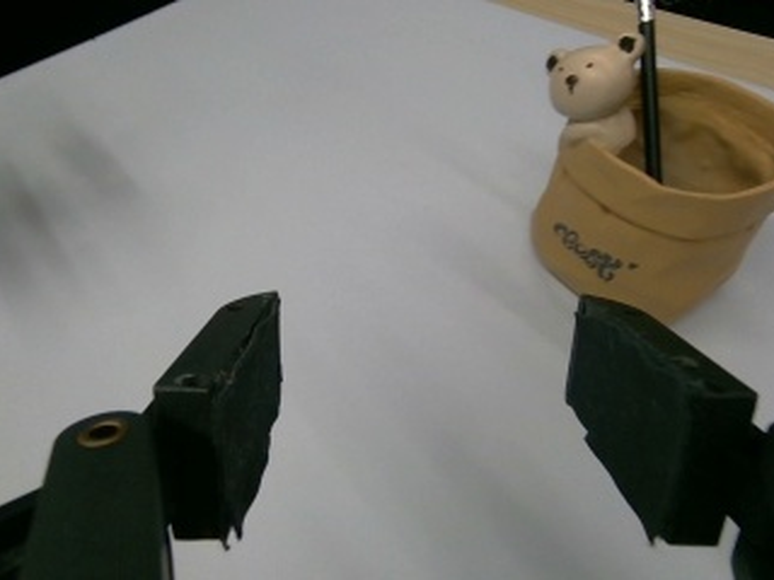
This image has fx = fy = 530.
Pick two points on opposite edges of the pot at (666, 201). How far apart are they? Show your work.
Physical span ≈ 6.7 cm
Edges: (594, 138), (744, 248)
Apparent span = √((744 − 594)² + (248 − 138)²) = 186 px
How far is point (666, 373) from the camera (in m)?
0.07
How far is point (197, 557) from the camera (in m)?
0.19
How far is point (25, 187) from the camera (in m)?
0.36
